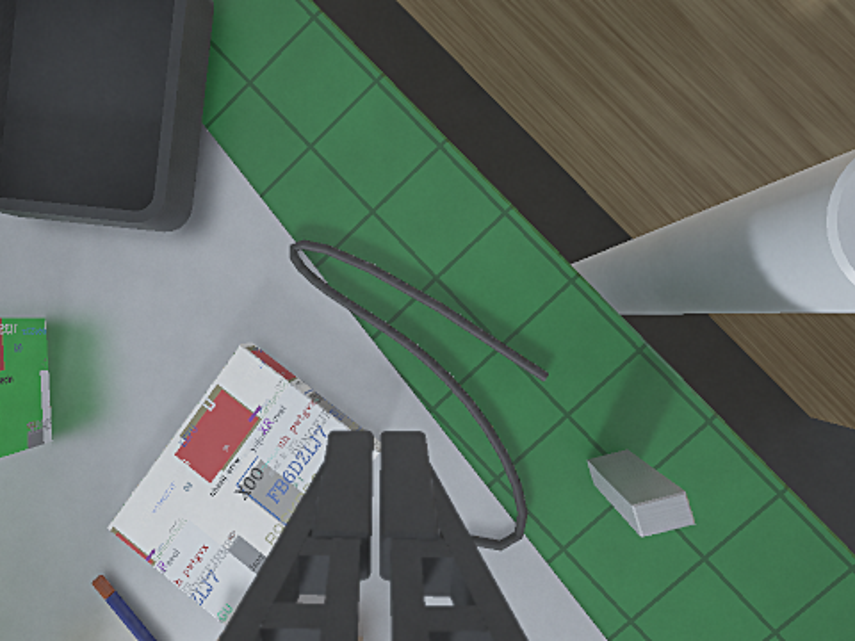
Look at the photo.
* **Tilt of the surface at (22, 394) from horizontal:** 90°
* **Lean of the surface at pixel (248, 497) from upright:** 90°
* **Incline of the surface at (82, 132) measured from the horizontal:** 0°
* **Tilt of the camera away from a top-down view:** 2°
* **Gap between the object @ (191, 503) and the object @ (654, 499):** 0.11 m
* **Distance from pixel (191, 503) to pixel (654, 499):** 0.23 m
